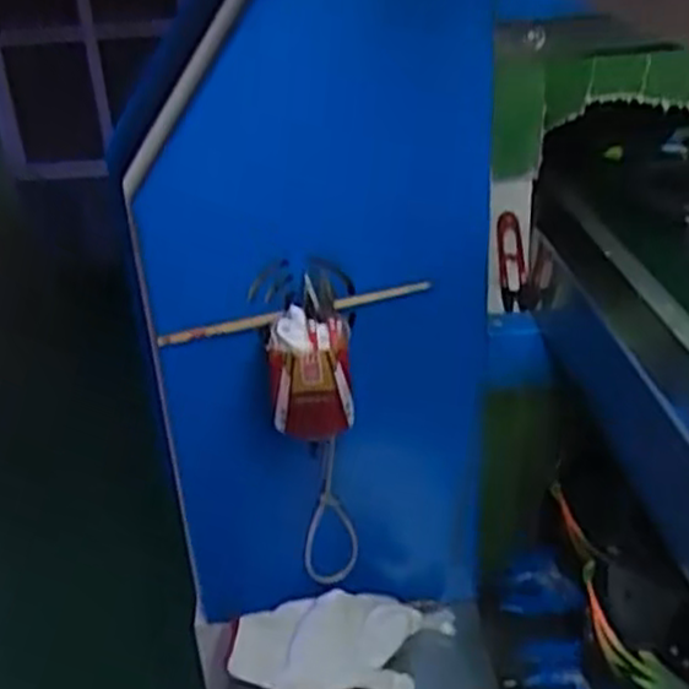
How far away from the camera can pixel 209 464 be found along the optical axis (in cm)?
84.8

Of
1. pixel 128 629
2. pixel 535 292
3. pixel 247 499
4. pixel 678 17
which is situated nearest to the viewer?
pixel 678 17

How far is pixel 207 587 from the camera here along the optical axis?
893 millimetres

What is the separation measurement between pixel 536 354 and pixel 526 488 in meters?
0.203

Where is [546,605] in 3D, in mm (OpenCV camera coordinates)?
(211, 273, 936)

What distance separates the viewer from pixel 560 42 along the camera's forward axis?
0.687 metres

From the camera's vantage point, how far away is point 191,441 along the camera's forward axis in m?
0.843

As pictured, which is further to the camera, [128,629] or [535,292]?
[128,629]

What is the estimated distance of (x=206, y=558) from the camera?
886 millimetres

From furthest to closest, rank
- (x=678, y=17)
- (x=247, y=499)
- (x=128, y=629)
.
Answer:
(x=128, y=629) → (x=247, y=499) → (x=678, y=17)

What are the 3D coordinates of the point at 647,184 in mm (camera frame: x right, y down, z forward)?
(264, -139, 794)

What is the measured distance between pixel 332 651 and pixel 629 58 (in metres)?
0.553

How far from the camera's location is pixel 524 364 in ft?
2.558

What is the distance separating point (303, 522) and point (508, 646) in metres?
0.235

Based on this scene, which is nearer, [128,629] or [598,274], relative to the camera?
[598,274]

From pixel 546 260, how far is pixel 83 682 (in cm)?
65.1

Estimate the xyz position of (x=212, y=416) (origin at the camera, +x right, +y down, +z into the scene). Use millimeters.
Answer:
(-122, 67, 820)

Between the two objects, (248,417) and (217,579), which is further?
(217,579)

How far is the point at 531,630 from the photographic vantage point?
0.893 metres

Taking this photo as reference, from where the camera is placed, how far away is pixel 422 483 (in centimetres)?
89.1

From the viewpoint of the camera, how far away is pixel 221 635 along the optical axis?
0.892m

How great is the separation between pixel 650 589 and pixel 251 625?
35.8cm

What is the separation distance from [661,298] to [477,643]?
0.415 meters
